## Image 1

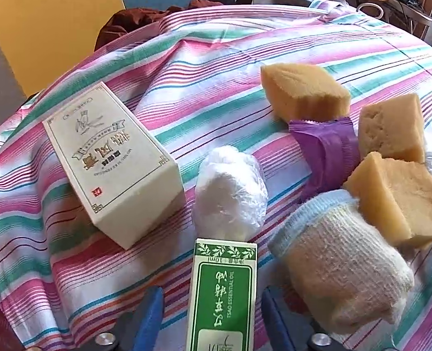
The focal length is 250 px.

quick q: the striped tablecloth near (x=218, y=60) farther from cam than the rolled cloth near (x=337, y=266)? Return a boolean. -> true
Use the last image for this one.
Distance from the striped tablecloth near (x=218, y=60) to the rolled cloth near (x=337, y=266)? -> 24.8 cm
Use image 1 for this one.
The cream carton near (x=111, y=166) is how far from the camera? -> 11.9 cm
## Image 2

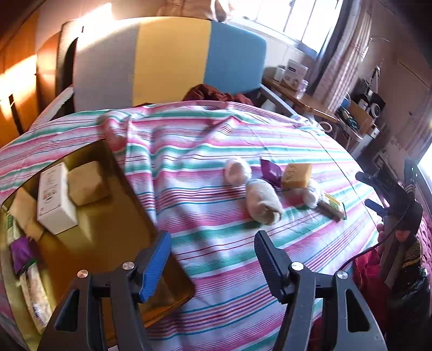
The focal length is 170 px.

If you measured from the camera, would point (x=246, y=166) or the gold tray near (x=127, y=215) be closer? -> the gold tray near (x=127, y=215)
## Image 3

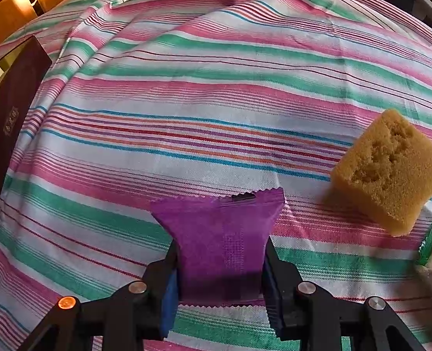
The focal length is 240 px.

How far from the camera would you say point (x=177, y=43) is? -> 20.3 cm
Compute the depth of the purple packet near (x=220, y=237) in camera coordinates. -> 9.0 cm
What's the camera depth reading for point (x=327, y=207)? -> 12.5 cm
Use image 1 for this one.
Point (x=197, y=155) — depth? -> 18.7 cm
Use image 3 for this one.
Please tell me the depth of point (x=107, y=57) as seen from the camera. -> 21.1 cm
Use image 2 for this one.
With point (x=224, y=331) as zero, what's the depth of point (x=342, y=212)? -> 15.2 cm
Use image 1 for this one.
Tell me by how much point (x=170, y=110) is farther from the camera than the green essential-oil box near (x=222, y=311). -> 11.9 cm
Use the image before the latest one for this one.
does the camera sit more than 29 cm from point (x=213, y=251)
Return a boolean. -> false
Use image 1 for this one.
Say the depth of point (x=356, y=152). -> 15.4 cm
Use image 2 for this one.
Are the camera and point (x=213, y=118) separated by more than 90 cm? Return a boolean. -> false
